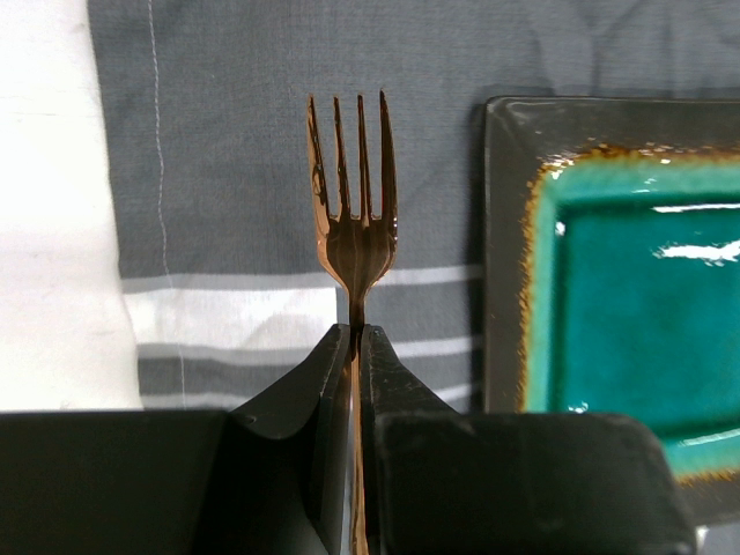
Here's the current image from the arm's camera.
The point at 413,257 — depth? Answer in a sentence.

The camera's distance to the point at 413,257 comes out to 18.4 centimeters.

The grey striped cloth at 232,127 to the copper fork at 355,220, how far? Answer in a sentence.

As the crow flies, the grey striped cloth at 232,127 to the copper fork at 355,220 is 7.2 centimeters.

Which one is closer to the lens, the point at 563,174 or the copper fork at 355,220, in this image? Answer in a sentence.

In the depth comparison of the point at 563,174 and the copper fork at 355,220, the closer one is the copper fork at 355,220.

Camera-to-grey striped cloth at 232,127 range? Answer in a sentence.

The z-distance from the camera to the grey striped cloth at 232,127 is 16.6 centimeters.

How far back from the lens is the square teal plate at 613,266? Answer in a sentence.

The camera depth at the square teal plate at 613,266 is 20.2 centimeters.

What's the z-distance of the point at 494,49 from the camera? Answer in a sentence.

The camera depth at the point at 494,49 is 17.1 centimeters.

